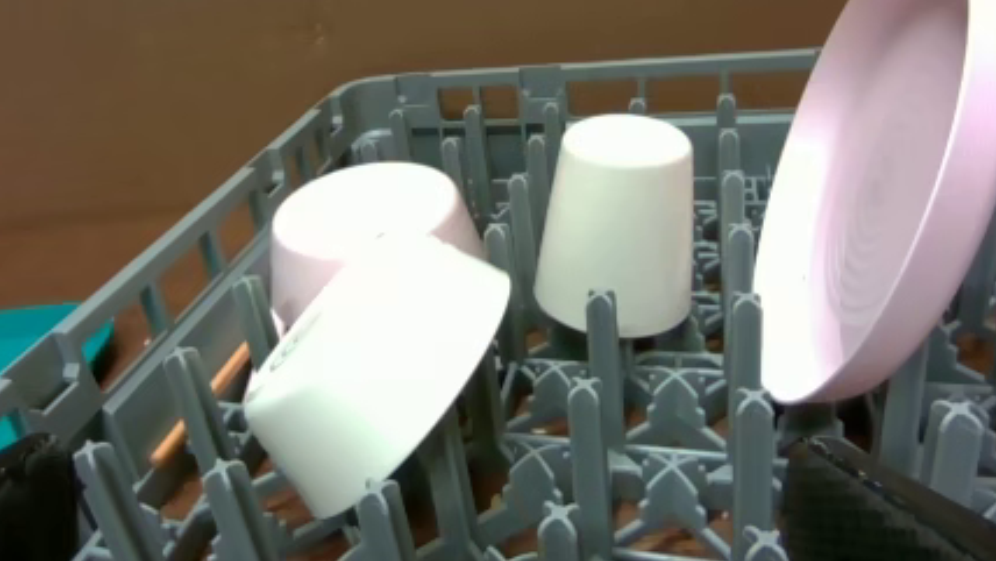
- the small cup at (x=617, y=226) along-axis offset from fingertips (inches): 8
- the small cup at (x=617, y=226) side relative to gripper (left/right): right
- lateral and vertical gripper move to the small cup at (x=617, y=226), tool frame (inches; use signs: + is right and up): [3, -3]
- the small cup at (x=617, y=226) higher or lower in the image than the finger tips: higher
